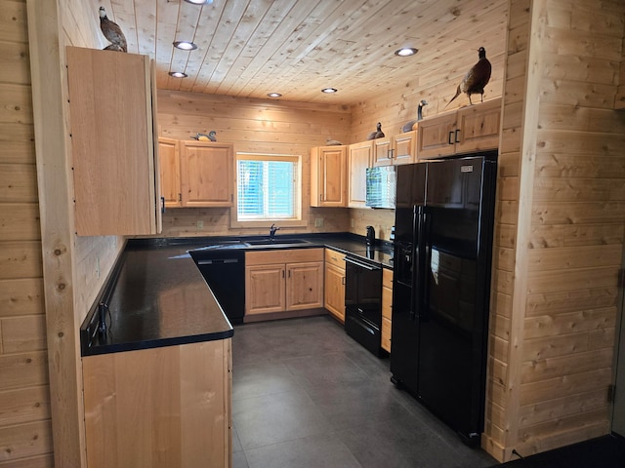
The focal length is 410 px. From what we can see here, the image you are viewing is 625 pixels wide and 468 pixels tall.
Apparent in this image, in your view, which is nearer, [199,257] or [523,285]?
[523,285]

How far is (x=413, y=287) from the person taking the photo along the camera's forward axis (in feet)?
9.37

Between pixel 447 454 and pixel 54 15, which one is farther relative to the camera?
pixel 447 454

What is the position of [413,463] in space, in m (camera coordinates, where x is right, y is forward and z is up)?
(0.57, 2.29, -1.30)

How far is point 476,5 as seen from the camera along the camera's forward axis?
97.7 inches

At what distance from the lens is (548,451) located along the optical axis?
242 cm

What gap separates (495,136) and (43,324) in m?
2.45

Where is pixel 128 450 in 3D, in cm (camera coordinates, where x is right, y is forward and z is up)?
(-77, 170, -91)

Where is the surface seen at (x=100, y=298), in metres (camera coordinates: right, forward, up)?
(-1.16, 2.22, -0.36)

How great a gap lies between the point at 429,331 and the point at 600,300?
3.41ft

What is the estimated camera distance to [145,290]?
8.66 feet

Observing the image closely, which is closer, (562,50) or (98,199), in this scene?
(98,199)

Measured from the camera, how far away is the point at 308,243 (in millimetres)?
5055

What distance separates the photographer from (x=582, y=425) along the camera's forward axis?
253cm

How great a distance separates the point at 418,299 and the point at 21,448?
226cm

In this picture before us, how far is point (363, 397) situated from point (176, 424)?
1650 millimetres

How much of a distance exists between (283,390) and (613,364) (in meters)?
2.22

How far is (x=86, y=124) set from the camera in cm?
158

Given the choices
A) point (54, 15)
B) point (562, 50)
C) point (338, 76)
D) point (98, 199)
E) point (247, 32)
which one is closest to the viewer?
point (54, 15)

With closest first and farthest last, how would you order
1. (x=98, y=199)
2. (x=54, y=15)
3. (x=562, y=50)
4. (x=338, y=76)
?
(x=54, y=15) < (x=98, y=199) < (x=562, y=50) < (x=338, y=76)

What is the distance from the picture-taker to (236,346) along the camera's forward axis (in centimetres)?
400

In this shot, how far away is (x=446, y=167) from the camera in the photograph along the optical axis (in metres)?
2.56

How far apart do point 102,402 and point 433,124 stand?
266 cm
